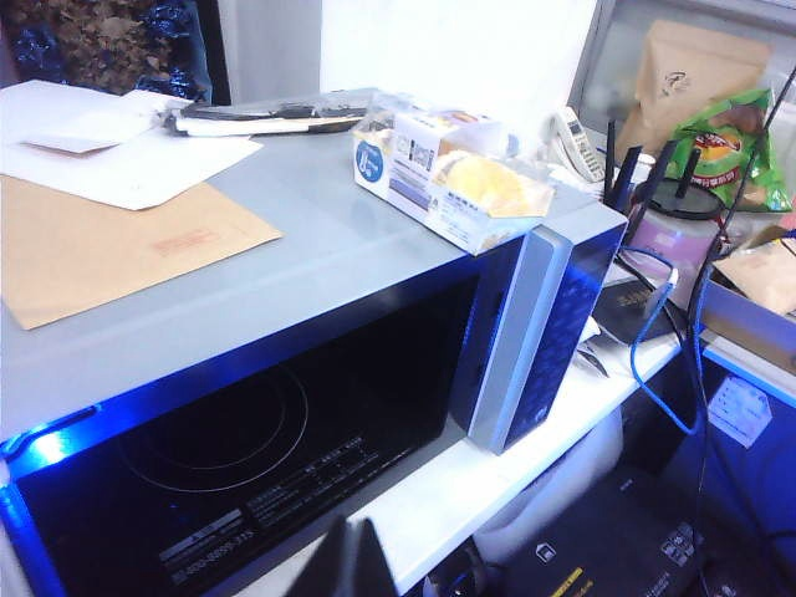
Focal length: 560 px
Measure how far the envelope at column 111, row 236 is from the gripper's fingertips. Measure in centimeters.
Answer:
The distance separating the envelope at column 111, row 236 from the fingertips is 28.5cm.
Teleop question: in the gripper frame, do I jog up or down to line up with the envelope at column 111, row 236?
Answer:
In the gripper's own frame, pointing straight at the envelope at column 111, row 236 requires the gripper to move down.
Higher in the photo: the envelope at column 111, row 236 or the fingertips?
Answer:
In the photo, the envelope at column 111, row 236 appears higher than the fingertips.
